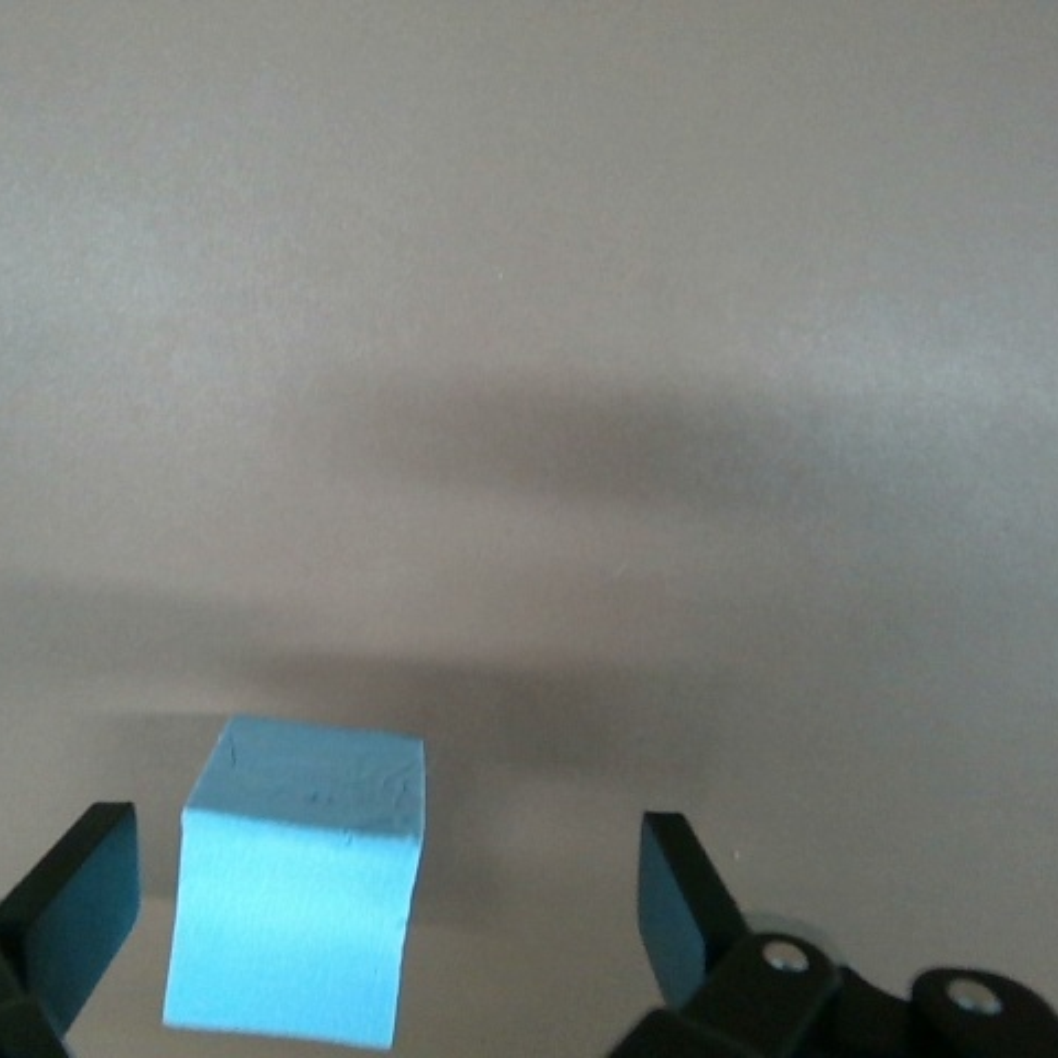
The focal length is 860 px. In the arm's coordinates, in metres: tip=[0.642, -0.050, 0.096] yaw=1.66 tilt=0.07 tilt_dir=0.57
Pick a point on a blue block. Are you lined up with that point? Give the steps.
Blue block: at (300, 816)
Going straight down, the gripper lands at: (399, 696)
Error right in the picture ≈ -0.023 m
Error up in the picture ≈ -0.011 m
Picture right, in the arm's axes = (cos(yaw), sin(yaw)) = (cos(1.66), sin(1.66)) = (-0.089, 0.996)
Picture up, in the arm's axes = (-sin(yaw), cos(yaw)) = (-0.996, -0.089)
Move = error right × picture right + error up × picture up = -0.023 × (-0.089, 0.996) + (-0.011) × (-0.996, -0.089) = (0.013, -0.022) m
Goal = tip + move = (0.642, -0.050) + (0.013, -0.022) = (0.655, -0.072) m
Distance to move = √(0.013² + (-0.022)²) = 0.026 m
Lined up (within 0.02 m)? 0.026 ≥ 0.02, so no
